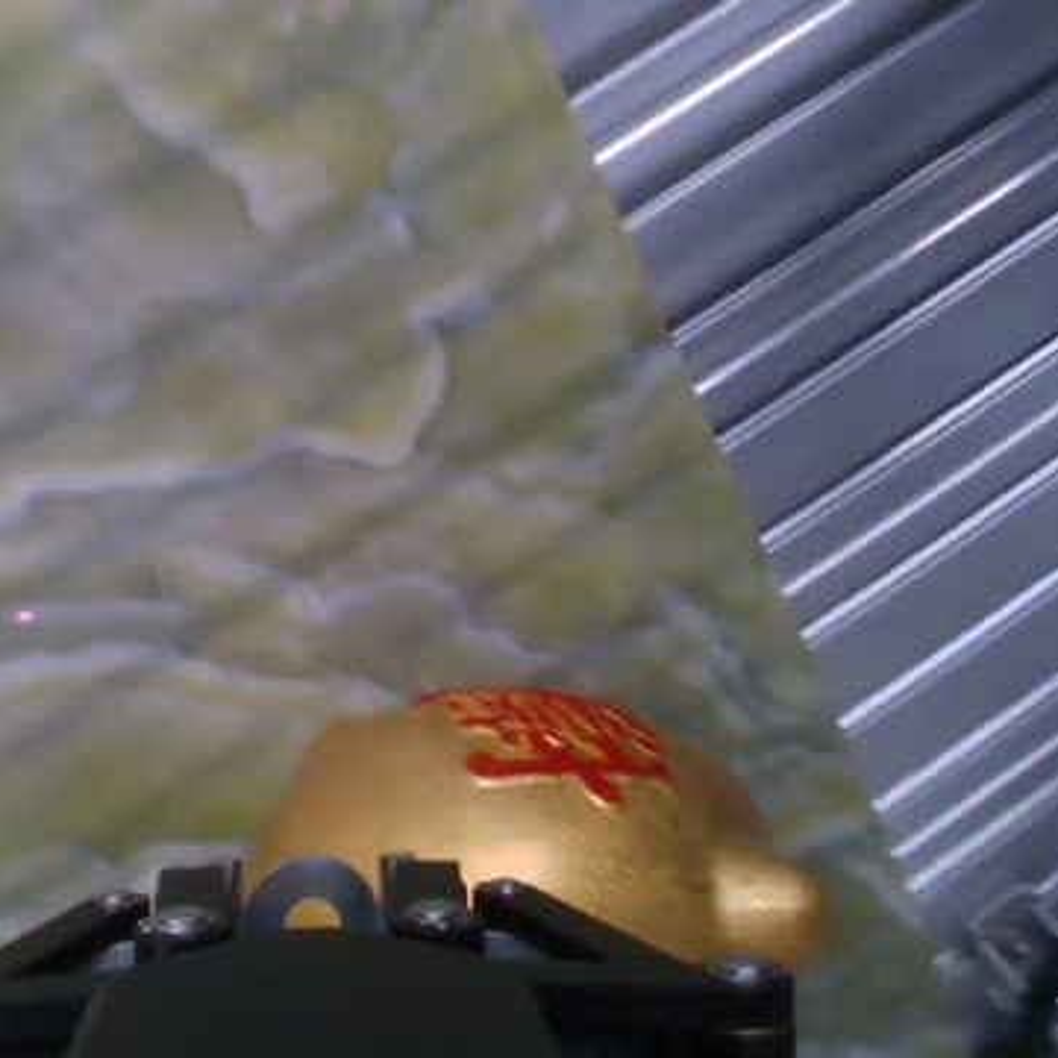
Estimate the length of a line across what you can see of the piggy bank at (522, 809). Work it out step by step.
Real size ~ 12.3 cm
Edges: (298, 773), (771, 850)
Size in pixels = sqrt((771 - 298)**2 + (850 - 773)**2) = 479 px
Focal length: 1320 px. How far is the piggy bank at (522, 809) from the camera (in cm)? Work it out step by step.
Distance = focal length * real size / size in pixels = 1320 * 12.3 / 479 = 33.9 cm
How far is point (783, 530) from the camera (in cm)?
43.1
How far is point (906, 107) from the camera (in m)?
0.406
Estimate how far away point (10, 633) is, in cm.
36.7
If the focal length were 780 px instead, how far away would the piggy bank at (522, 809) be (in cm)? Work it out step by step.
Distance = focal length * real size / size in pixels = 780 * 12.3 / 479 = 20.0 cm
